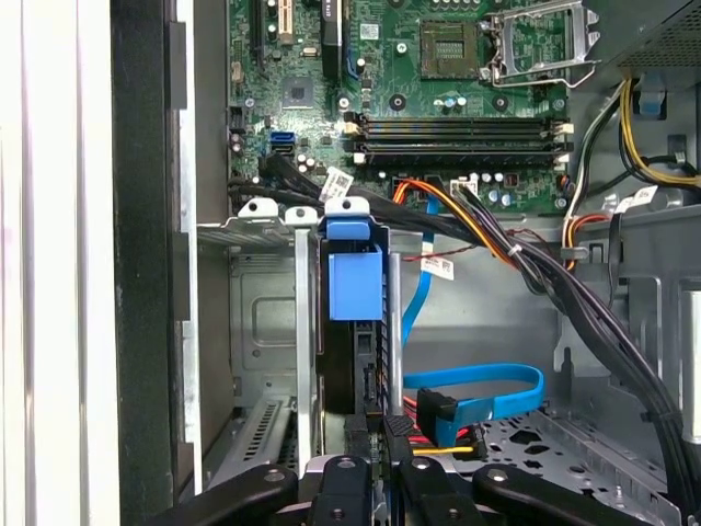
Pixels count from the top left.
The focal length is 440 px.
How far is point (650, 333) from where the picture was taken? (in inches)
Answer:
Point (650, 333) sits about 9.4 in away.
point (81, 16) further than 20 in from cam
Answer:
no
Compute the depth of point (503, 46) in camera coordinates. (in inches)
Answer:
About 12.3 in.
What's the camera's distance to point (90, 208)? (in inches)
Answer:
Somewhere near 12.8 in.
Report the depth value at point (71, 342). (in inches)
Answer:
About 12.8 in from the camera.
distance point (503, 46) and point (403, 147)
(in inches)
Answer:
Roughly 4.3 in.
